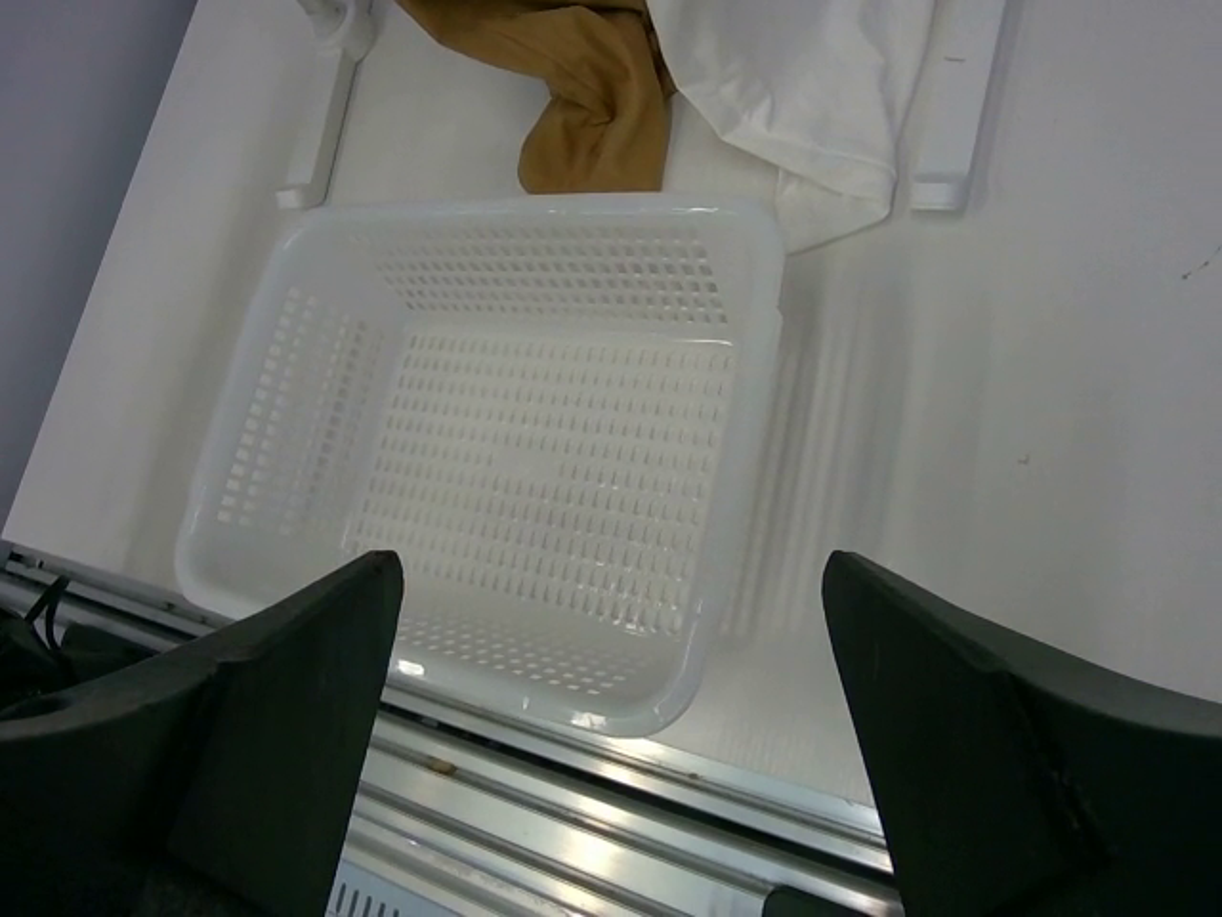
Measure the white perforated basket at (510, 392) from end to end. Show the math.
Actual size ~ 26.5 cm
Opposite edges: (432, 688), (530, 199)
Apparent size = sqrt((530 - 432)**2 + (688 - 199)**2) = 499 px
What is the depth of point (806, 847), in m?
0.378
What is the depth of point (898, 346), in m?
0.419
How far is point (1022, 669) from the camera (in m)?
0.085
